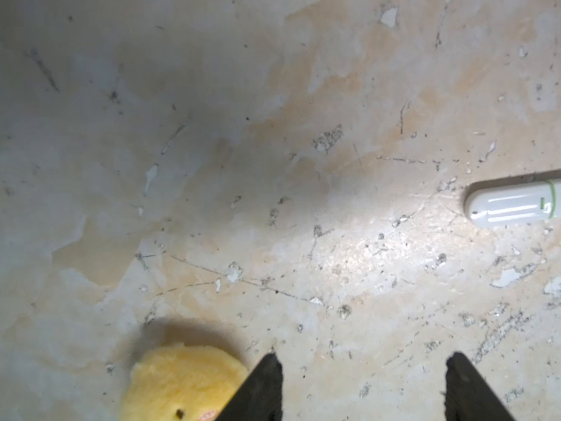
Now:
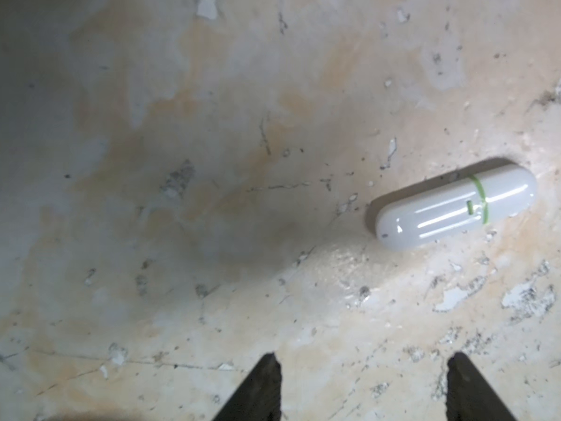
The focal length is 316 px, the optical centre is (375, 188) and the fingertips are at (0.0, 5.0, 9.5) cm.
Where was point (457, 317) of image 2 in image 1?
[507, 294]
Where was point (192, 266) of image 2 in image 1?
[317, 210]
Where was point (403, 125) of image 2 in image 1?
[503, 131]
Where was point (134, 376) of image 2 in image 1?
[240, 294]
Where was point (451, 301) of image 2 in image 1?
[506, 279]
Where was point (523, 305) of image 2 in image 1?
[560, 294]
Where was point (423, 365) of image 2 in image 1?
[471, 331]
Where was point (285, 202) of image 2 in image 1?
[402, 173]
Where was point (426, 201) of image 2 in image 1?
[509, 193]
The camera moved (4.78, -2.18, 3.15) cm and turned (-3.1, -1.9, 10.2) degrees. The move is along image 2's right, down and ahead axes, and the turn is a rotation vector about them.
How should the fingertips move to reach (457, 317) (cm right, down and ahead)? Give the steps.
Same point in image 1: (507, 294)
Lens distortion: small
Corrected for the turn = (507, 294) rotated by (3.1, 1.9, -10.2) degrees = (533, 251)
Disparity in x = 533 - 457 = 76 px
Pixels from centre = 533 - 375 = 158 px
Depth = (focal length * move right - pixels from centre * move ahead) / disparity = (316 * 4.78 - 158 * 3.15) / 76 = (1510.48 - 497.7) / 76 = 1012.78 / 76 = 13.3 cm
Right of the camera ≈ 3.5 cm
Down from the camera ≈ 5.1 cm
From the fingertips = (right, down, depth) - fingertips = (3.5, 5.1, 13.3) - (0.0, 5.0, 9.5) = (3.5, 0.1, 3.8) cm
Between the fingers? no
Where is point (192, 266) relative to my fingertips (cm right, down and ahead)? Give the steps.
Same point in image 1: (317, 210)
Lens distortion: small
Corrected for the turn = (317, 210) rotated by (3.1, 1.9, -10.2) degrees = (331, 202)
Disparity in x = 331 - 192 = 139 px
Pixels from centre = 331 - 375 = -44 px
Depth = (focal length * move right - pixels from centre * move ahead) / disparity = (316 * 4.78 - (-44) * 3.15) / 139 = (1510.48 - (-138.6)) / 139 = 1649.08 / 139 = 11.9 cm
Right of the camera = (x - centre x) * depth / focal length = (192 - 375) * 11.9 / 316 = -6.9 cm
Down from the camera = (y - centre y) * depth / focal length = (266 - 188) * 11.9 / 316 = 2.9 cm
From the fingertips = (right, down, depth) - fingertips = (-6.9, 2.9, 11.9) - (0.0, 5.0, 9.5) = (-6.9, -2.1, 2.4) cm
Between the fingers? no
